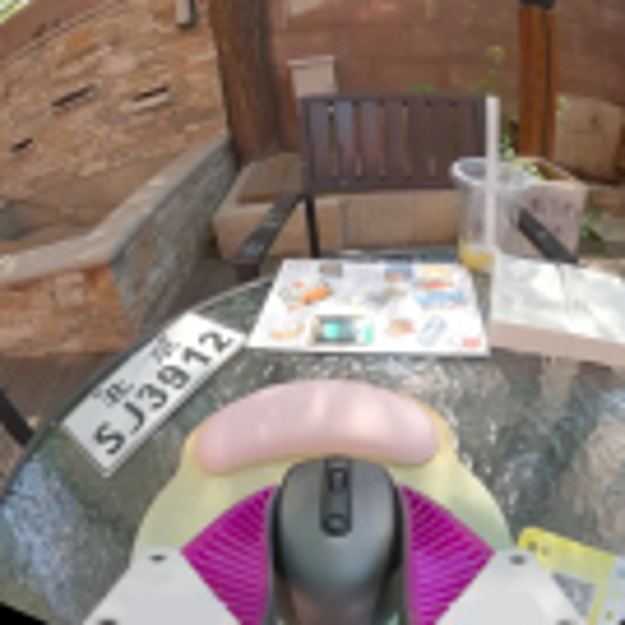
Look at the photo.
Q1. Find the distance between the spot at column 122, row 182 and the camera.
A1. 306.4cm

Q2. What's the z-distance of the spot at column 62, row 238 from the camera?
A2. 299.4cm

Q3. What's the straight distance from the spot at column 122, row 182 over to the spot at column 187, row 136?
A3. 72.6cm

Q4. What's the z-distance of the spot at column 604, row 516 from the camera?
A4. 18.6cm

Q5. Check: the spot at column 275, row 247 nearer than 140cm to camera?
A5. no

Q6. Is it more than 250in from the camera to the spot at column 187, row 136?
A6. no

